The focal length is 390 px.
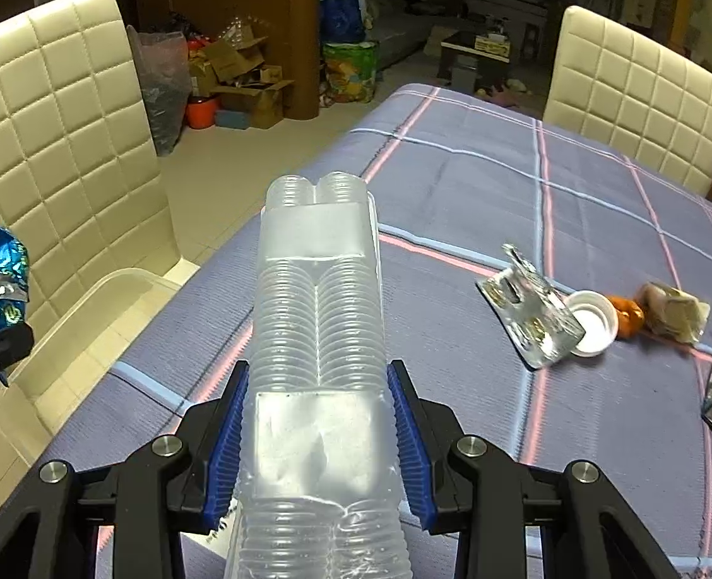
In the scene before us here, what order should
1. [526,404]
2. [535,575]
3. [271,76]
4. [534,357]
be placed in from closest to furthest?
[535,575] → [526,404] → [534,357] → [271,76]

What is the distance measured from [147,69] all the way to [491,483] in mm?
2284

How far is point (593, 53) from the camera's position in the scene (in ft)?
1.61

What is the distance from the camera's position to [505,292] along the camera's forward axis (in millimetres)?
240

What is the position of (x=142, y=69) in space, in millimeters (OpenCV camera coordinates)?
(-1128, -1194, 1623)

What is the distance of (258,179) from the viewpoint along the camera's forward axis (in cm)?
174.3

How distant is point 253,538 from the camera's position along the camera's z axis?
7.9 centimetres

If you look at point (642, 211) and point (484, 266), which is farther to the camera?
point (642, 211)

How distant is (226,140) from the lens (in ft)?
6.59

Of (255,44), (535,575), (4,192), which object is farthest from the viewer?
(255,44)

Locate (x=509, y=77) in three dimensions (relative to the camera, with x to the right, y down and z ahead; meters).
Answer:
(1.611, -2.128, 3.325)

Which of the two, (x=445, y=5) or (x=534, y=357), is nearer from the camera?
(x=534, y=357)

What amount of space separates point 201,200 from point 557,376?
1.67 m

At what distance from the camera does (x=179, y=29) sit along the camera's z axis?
183.9cm

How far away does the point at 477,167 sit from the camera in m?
0.36

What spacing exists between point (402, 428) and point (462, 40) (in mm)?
3712

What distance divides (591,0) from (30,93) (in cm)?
604.0

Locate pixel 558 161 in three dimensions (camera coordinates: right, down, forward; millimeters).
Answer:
(244, -149, 401)

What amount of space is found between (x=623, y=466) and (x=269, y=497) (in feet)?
0.63

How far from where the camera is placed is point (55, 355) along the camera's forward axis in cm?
45.9

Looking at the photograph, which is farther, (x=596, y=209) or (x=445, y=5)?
(x=445, y=5)

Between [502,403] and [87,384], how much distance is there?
0.57m

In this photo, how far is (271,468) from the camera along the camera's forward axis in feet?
0.30
